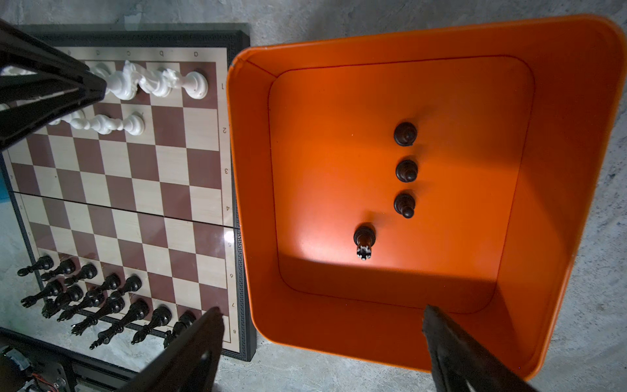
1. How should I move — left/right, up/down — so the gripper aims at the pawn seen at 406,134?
Right 5.9 centimeters / up 5.3 centimeters.
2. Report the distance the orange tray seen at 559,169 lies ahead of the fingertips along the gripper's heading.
Roughly 4.8 centimeters.
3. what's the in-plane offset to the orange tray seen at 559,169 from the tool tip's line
Right 12.8 centimeters / up 4.5 centimeters.
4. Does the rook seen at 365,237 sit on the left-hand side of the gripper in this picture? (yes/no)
No.
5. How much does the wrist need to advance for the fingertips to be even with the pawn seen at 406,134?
Roughly 8.9 centimeters.
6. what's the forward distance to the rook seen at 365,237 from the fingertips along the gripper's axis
Roughly 7.9 centimeters.
